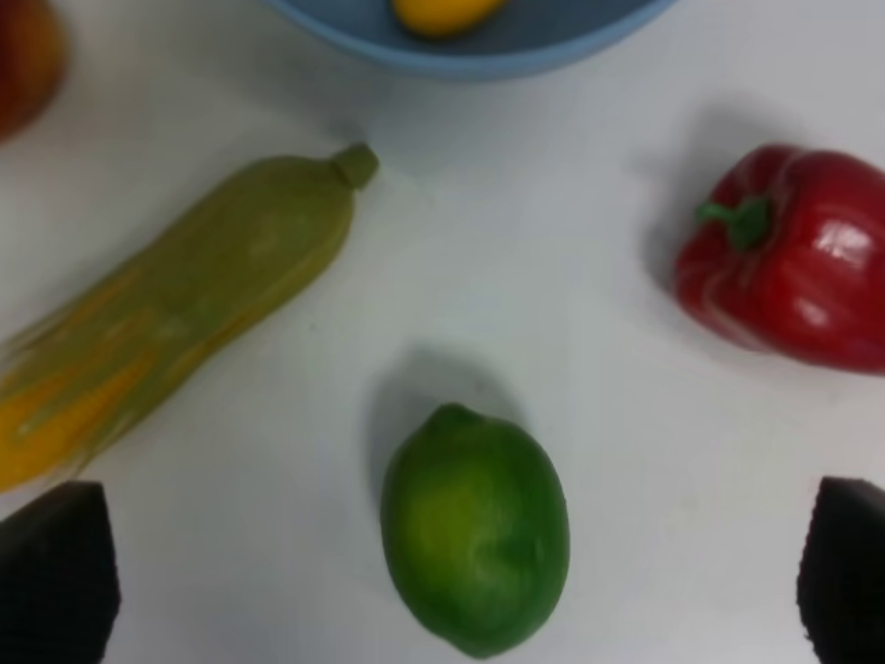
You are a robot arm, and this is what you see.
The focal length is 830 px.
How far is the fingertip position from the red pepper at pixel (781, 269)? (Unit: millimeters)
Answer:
151 millimeters.
